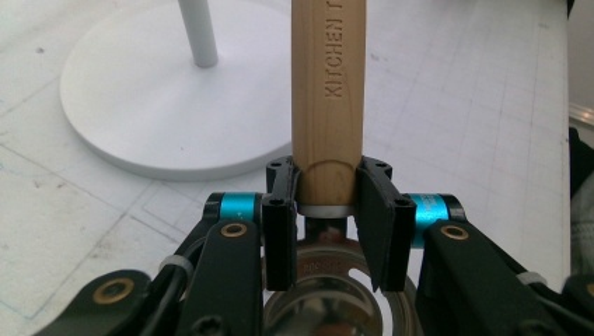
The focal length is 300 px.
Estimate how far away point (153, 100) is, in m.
0.211
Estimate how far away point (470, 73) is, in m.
0.267
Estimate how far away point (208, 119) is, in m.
0.204
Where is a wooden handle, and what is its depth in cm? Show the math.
Pixel: (328, 20)
Edges: (293, 102), (363, 102)
Size in pixels = 363 - 293 = 70 px
Physical size ≈ 1.9 cm
Depth = focal length * physical size / size in pixels = 300 * 1.9 / 70 = 8.1 cm
